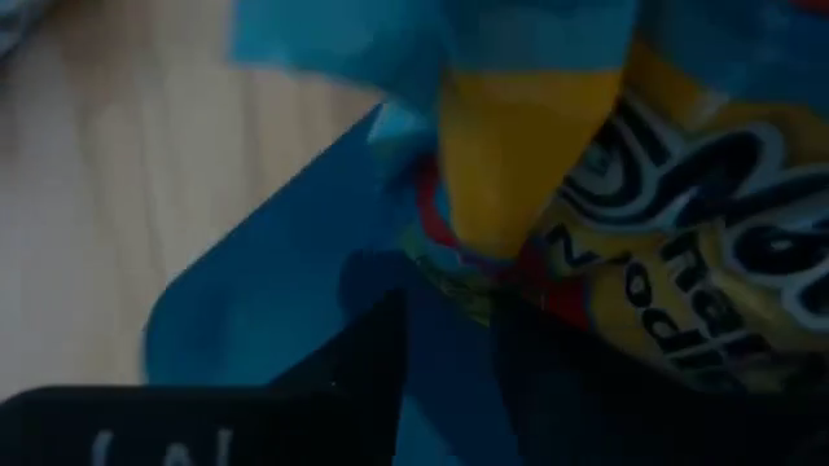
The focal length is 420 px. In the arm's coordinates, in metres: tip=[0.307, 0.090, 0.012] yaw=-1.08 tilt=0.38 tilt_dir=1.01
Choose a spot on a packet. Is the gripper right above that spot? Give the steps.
Packet: pixel (648, 168)
Where the gripper would land: (459, 305)
Error right in the picture ≈ 0.034 m
Error up in the picture ≈ 0.030 m
Picture right, in the arm's axes = (cos(yaw), sin(yaw)) = (cos(-1.08), sin(-1.08)) = (0.471, -0.882)
Picture up, in the arm's axes = (-sin(yaw), cos(yaw)) = (0.882, 0.471)
Move = error right * picture right + error up * picture up = 0.034 * (0.471, -0.882) + 0.030 * (0.882, 0.471) = (0.042, -0.016) m
Target = tip + move = (0.307, 0.090) + (0.042, -0.016) = (0.349, 0.074) m
Length of the move = sqrt(0.042^2 + (-0.016)^2) = 0.045 m
Lined up (within 0.02 m)? 0.045 >= 0.02, so no
